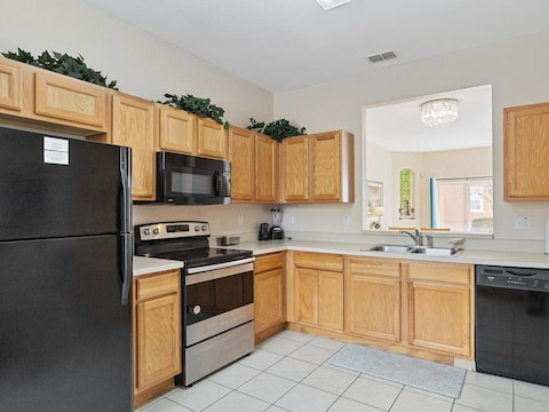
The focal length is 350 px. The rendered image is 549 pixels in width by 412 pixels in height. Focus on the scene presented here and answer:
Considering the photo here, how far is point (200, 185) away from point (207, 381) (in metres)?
1.55

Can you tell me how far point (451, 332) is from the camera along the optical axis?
106 inches

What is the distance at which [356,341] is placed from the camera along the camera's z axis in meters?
3.21

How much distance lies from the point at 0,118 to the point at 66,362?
4.88 feet

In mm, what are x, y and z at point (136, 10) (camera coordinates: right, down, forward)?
(-1049, -1492, 2810)

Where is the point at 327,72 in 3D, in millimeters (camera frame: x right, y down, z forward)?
(596, -1464, 3894)

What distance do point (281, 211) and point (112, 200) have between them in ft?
8.78

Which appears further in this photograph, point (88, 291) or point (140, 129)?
point (140, 129)

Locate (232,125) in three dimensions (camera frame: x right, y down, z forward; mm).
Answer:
(-421, -827, 3679)

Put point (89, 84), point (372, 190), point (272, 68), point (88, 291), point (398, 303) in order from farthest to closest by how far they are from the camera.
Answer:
point (372, 190)
point (272, 68)
point (398, 303)
point (89, 84)
point (88, 291)

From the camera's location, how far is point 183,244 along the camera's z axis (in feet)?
10.5

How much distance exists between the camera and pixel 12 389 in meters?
1.57

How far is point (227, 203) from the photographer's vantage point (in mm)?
3240

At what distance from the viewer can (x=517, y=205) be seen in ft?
9.68

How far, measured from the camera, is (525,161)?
8.84 ft

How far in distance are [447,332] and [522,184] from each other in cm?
133

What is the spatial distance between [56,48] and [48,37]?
0.25ft

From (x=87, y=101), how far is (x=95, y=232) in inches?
39.4

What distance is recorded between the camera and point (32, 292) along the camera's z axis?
5.40 feet

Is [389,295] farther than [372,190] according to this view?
No

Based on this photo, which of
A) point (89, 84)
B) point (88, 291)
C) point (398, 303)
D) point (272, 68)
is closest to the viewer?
point (88, 291)

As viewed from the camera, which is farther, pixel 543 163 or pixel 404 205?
pixel 404 205

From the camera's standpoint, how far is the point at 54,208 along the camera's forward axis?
67.8 inches
